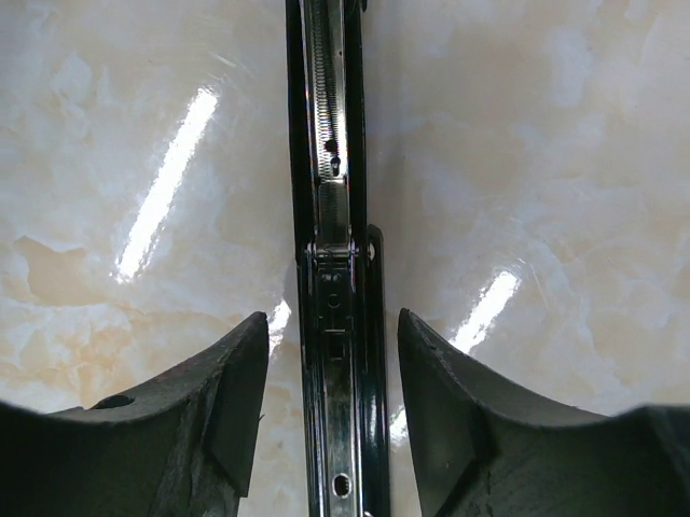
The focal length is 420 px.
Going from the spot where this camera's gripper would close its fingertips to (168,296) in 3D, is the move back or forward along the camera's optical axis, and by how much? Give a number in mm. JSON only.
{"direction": "forward", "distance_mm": 25}

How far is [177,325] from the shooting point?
0.580 ft

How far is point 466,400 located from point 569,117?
11.8cm

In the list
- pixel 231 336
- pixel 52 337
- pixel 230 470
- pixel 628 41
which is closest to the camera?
pixel 230 470

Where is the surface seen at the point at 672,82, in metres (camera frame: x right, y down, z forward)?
(0.110, -0.060, 0.140)

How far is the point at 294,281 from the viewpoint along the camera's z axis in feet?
0.550

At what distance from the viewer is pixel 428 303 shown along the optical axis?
16.5 cm

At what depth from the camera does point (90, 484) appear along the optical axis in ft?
0.150

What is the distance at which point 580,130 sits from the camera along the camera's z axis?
5.74 inches

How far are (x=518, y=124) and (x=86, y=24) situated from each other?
0.160 meters

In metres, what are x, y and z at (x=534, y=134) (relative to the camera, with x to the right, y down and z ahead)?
(0.067, -0.045, 0.148)

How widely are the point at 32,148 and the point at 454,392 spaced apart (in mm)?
182

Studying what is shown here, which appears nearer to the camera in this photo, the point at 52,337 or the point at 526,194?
the point at 526,194

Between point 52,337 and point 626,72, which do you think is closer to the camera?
point 626,72

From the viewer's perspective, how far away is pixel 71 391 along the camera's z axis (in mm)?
189

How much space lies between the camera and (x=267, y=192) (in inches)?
6.33

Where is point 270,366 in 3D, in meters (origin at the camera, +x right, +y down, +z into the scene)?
(-0.031, 0.044, 0.177)

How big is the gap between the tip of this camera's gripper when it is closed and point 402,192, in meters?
0.053

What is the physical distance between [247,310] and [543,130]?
0.428 ft

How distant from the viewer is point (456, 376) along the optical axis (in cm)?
8.8

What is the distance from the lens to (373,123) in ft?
0.498

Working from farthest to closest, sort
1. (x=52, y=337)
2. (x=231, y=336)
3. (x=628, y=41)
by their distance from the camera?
(x=52, y=337) → (x=628, y=41) → (x=231, y=336)

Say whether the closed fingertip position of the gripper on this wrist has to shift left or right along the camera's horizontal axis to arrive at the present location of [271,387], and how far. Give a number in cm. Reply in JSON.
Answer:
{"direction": "left", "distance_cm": 2.8}

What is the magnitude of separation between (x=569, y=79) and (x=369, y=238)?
8.7 centimetres

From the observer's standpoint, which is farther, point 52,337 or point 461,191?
point 52,337

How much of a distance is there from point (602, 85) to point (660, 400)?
4.82 inches

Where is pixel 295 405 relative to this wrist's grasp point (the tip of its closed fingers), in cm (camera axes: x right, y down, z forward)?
(-1.7, 4.1, 3.1)
